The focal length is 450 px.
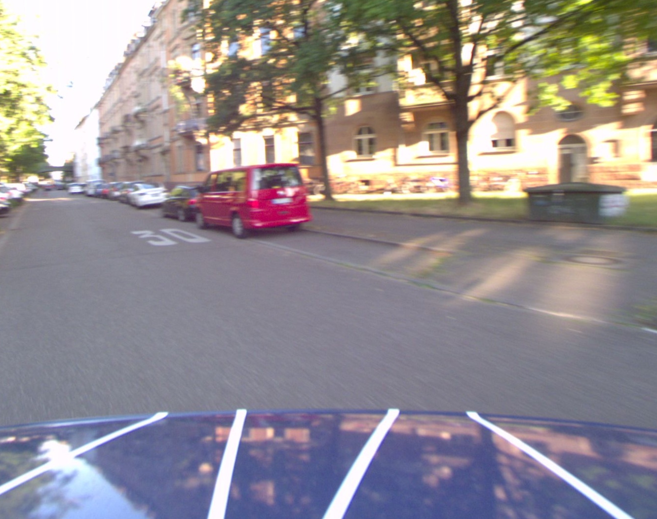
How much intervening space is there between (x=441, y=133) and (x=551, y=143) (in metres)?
7.69

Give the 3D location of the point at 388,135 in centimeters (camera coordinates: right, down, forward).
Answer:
(319, -695, 2541)

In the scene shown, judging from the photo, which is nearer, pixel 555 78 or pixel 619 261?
pixel 619 261

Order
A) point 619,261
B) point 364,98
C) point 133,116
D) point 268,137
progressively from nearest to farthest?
point 619,261, point 364,98, point 268,137, point 133,116

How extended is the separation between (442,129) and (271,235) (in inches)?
610

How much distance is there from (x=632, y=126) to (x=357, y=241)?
1771cm

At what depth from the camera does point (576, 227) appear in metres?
10.6

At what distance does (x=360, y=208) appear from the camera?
55.0 feet

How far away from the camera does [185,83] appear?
29307 millimetres

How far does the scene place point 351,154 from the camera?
2639 cm

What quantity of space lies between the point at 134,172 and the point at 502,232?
5035cm

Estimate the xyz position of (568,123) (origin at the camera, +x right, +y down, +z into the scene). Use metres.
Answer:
(10.88, -6.49, 22.75)

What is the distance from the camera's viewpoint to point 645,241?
9415mm

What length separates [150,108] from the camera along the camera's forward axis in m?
41.2

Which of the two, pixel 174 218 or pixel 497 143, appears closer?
pixel 174 218

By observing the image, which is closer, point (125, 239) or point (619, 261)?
point (619, 261)

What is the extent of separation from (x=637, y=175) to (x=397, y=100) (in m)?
11.0

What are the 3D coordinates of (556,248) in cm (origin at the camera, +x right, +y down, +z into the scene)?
(394, -28, 906)

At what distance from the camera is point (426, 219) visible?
45.3 feet

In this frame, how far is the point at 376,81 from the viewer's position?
25003mm

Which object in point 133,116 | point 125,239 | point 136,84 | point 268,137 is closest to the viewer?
point 125,239

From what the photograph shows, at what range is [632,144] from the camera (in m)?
22.2

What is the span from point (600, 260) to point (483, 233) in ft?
10.5
